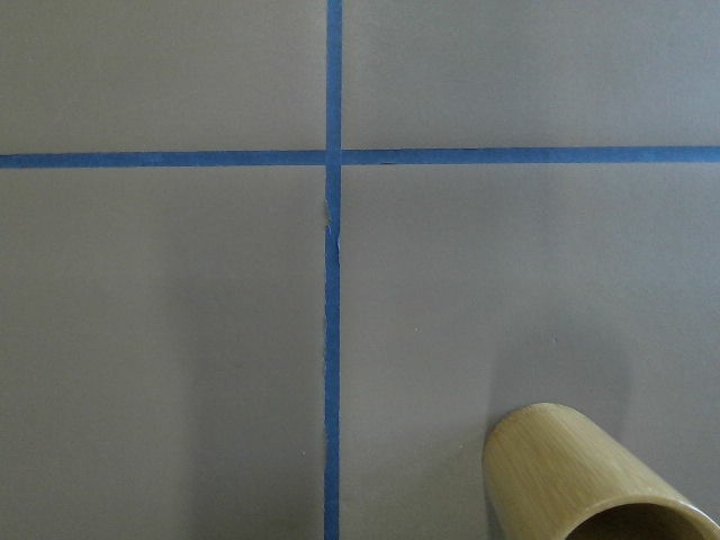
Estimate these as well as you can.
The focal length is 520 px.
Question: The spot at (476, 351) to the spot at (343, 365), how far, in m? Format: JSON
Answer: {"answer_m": 0.087}

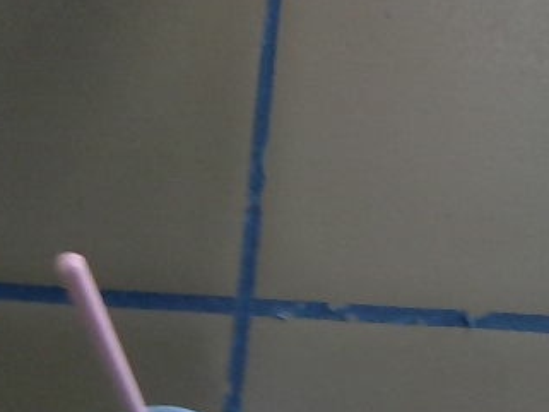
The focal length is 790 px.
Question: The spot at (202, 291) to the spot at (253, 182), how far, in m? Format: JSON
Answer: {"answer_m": 0.069}

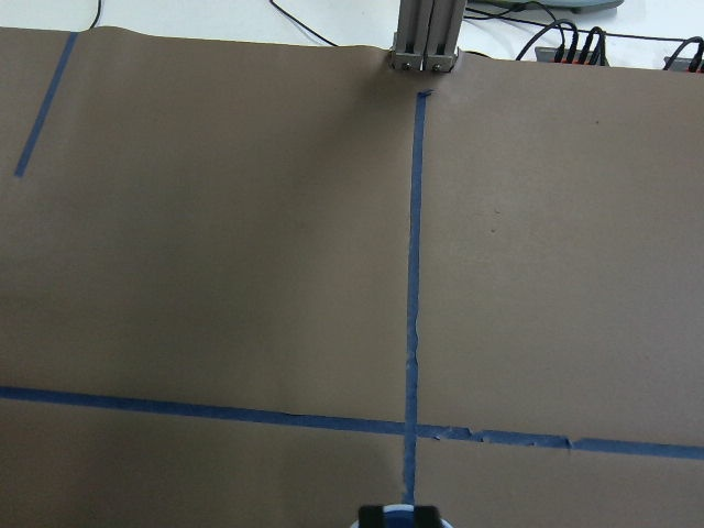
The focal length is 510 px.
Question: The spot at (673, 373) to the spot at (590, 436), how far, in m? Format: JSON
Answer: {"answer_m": 0.095}

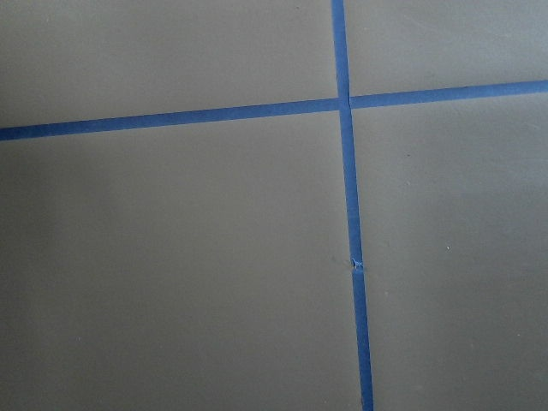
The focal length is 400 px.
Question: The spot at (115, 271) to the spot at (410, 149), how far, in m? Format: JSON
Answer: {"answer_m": 0.264}

